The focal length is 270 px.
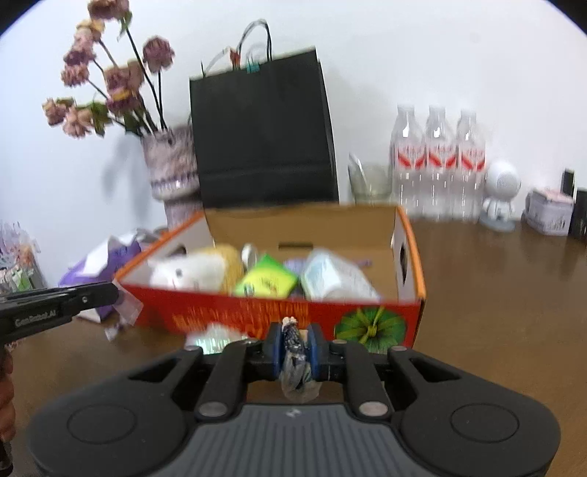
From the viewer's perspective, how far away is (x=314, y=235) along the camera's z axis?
42.0cm

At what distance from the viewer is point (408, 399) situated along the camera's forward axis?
0.06m

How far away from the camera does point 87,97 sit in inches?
21.14

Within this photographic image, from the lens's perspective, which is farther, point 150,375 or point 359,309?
point 359,309

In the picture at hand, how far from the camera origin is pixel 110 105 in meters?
0.34

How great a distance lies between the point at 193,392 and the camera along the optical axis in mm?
73

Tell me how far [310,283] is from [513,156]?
528 mm

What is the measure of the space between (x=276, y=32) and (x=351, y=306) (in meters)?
0.54

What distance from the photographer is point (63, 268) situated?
1.00 m

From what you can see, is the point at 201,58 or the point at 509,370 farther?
the point at 201,58

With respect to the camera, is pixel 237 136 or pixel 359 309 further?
pixel 237 136

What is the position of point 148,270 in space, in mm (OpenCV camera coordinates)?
(-192, 7, 325)

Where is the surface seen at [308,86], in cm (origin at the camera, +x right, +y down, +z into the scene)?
(2.3, -27.6, 35.6)

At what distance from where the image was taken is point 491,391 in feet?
0.17

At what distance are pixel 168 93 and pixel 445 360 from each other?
727 millimetres

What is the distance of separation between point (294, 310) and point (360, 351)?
12.1 centimetres

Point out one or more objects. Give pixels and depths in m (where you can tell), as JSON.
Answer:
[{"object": "tabletop", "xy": [506, 294], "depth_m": 0.263}, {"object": "clear packet", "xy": [128, 306]}]

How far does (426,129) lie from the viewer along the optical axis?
0.42 metres
